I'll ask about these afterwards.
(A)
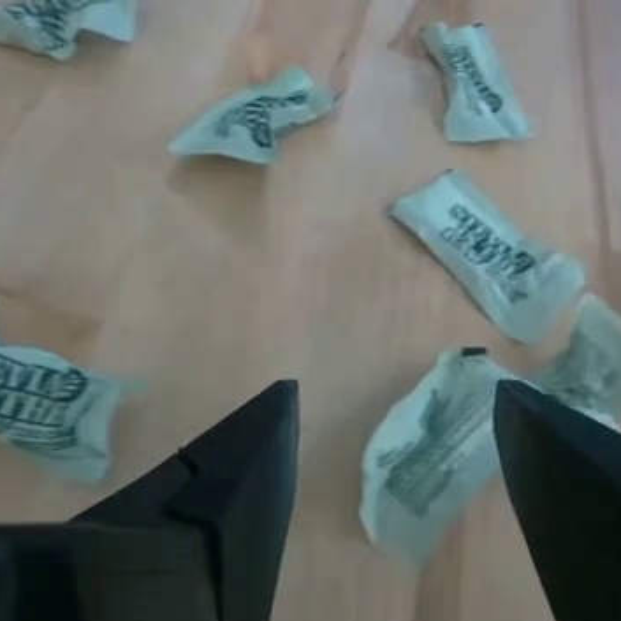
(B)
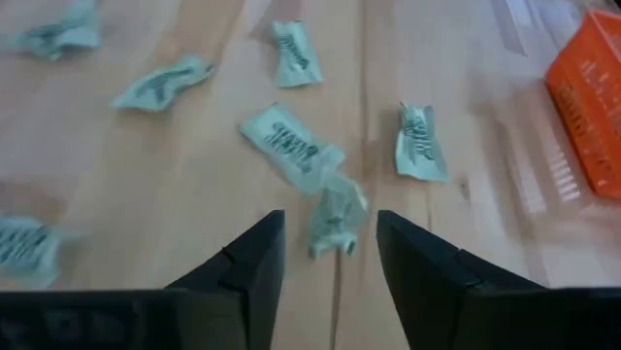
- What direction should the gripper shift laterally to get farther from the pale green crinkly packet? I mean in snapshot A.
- left
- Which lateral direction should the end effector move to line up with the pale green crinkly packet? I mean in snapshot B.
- left
